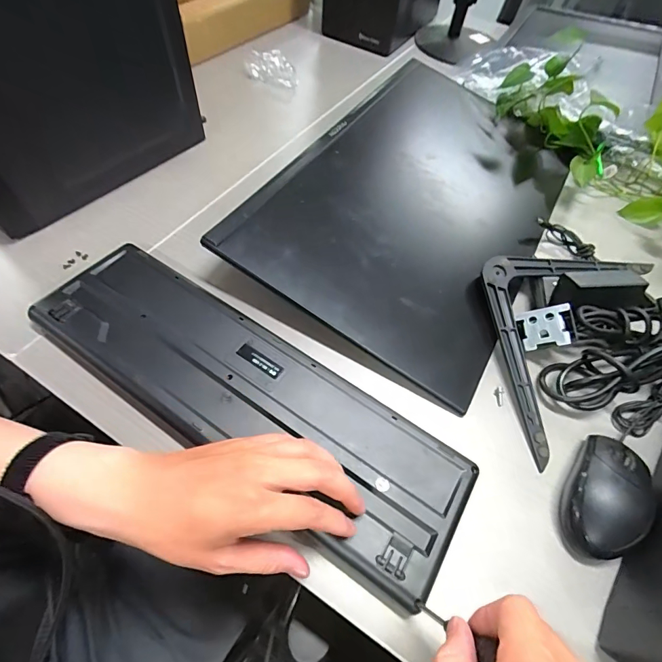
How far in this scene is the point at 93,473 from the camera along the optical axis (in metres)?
0.257

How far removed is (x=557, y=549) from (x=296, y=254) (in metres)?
0.367

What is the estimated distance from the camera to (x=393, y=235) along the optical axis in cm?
44.6

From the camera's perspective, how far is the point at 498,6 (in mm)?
1078

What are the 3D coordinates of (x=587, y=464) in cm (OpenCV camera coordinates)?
(22.8, 11.9, 33.8)

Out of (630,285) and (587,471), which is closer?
(587,471)

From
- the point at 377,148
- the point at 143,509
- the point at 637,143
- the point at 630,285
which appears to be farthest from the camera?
the point at 637,143

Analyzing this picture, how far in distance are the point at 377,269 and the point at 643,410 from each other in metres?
0.306

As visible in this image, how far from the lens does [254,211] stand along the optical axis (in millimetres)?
431

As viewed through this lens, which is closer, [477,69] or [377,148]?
[377,148]

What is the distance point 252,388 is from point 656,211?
0.607 m

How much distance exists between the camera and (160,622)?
41.2cm

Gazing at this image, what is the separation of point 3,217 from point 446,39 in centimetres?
89.8

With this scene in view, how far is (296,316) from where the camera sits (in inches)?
15.79

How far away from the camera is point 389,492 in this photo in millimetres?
312

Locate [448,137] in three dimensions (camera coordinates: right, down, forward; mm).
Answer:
(191, -314, 616)

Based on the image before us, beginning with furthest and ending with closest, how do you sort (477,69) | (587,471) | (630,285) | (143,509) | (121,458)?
(477,69)
(630,285)
(587,471)
(121,458)
(143,509)

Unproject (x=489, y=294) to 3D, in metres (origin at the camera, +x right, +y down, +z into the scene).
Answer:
(0.181, -0.042, 0.433)

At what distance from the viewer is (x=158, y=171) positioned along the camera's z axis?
1.737ft

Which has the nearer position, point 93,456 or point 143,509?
point 143,509

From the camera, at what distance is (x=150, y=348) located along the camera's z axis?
36.0cm

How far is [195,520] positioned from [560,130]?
0.729 meters

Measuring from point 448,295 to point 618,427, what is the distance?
0.214 metres
